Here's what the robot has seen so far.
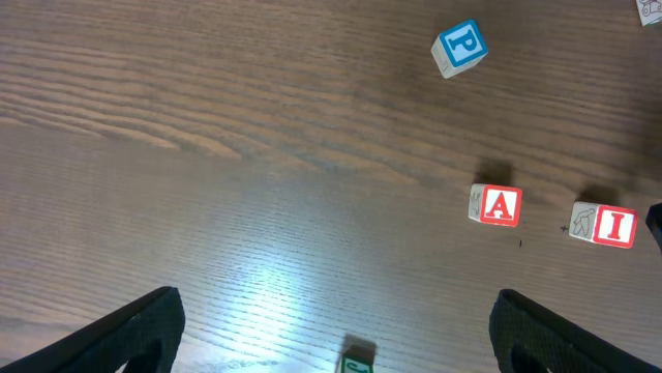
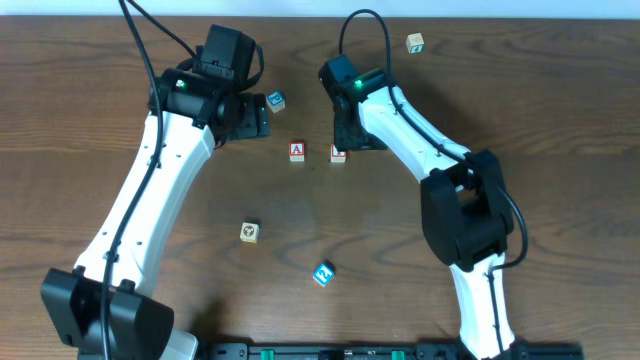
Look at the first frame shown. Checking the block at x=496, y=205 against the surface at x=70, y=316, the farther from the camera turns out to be the surface at x=70, y=316.
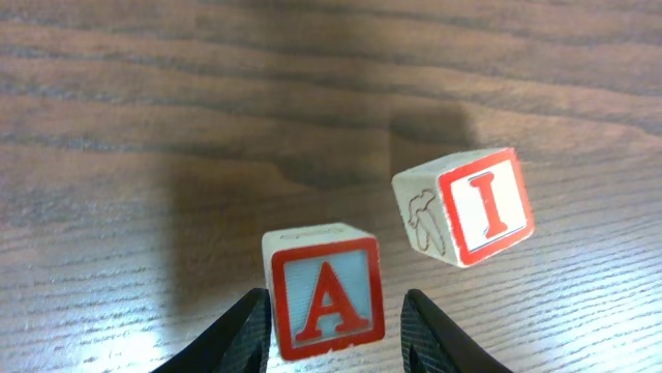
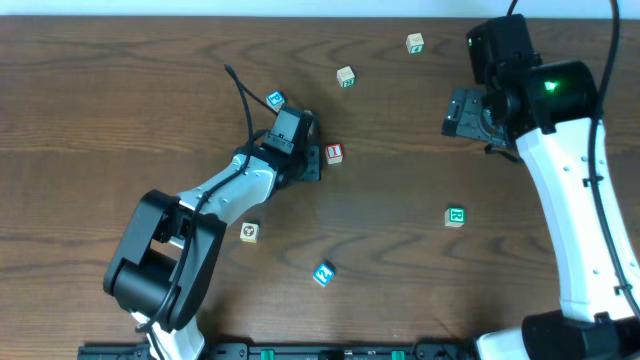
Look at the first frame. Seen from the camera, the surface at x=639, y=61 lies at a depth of 0.276 metres.
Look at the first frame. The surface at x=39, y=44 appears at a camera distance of 0.318 metres.
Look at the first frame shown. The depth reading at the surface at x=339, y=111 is 0.297 metres.
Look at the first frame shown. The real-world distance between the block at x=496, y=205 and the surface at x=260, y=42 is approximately 0.243 metres.
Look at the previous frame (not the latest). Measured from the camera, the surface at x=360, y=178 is 0.122 metres away.
